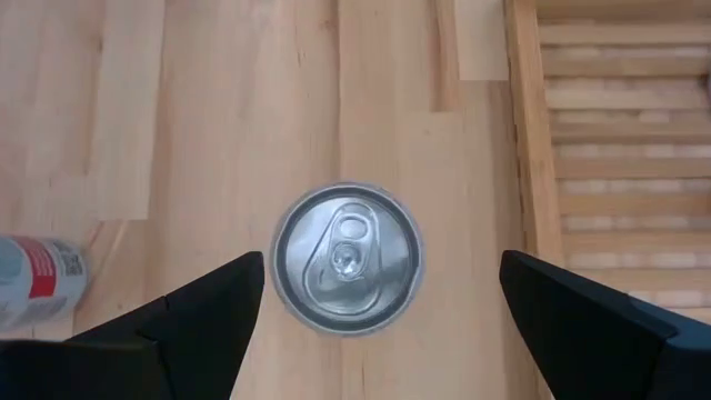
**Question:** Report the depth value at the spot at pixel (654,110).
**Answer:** Approx. 277 mm.

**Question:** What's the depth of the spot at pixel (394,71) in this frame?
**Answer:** Approx. 280 mm.

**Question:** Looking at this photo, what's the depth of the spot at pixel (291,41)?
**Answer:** Approx. 283 mm.

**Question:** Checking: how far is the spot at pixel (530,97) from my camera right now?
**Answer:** Approx. 259 mm.

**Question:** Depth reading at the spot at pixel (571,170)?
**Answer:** Approx. 268 mm.

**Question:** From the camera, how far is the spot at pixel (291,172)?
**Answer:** Approx. 266 mm.

